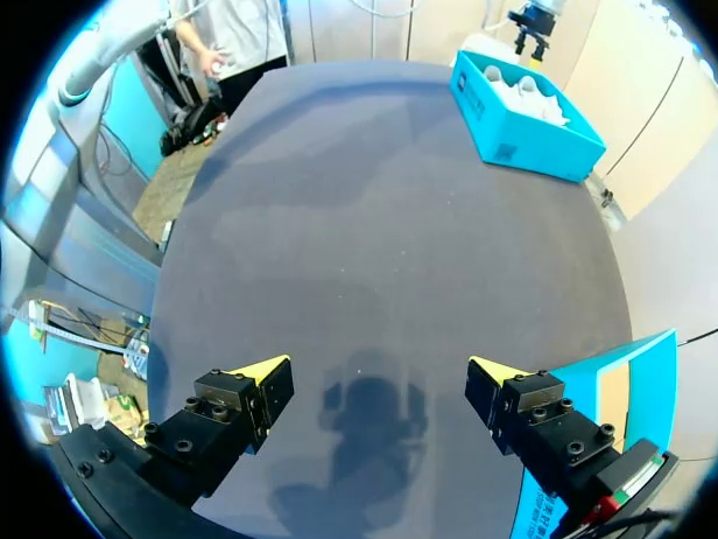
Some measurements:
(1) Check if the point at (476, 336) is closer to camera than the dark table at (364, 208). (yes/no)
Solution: yes
